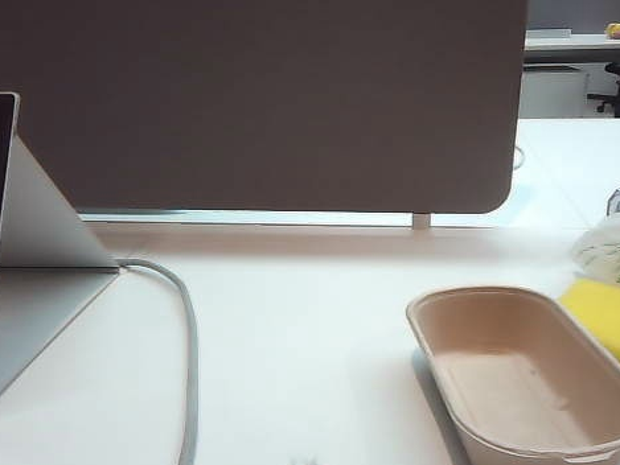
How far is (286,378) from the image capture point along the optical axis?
431 mm

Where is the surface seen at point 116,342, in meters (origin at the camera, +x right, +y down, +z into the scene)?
(-0.154, 0.089, 0.494)

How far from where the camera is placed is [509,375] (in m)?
0.41

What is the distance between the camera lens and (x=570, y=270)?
57.2cm

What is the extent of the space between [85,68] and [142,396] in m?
0.41

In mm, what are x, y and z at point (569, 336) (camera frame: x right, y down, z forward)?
(171, 68, 384)

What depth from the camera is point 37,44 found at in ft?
2.25

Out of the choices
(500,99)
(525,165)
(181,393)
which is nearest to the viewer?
(181,393)

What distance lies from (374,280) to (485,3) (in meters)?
0.29

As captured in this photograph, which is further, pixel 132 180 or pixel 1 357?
pixel 132 180

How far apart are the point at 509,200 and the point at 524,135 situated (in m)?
0.44

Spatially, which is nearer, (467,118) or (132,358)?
(132,358)

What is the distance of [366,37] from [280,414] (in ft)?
1.30

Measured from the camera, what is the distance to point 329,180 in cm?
69.0

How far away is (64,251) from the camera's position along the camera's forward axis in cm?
59.9

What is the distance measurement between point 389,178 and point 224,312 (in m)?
0.26

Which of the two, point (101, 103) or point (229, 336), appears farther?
point (101, 103)

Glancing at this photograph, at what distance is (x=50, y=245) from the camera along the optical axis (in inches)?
23.17

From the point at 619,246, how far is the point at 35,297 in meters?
0.53

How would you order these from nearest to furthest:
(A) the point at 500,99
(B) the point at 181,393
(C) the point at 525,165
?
(B) the point at 181,393, (A) the point at 500,99, (C) the point at 525,165

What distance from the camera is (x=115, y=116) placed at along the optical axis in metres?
0.70

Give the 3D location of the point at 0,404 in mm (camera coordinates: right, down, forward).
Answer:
(-210, 118, 426)

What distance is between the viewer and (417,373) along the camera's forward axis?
0.42m
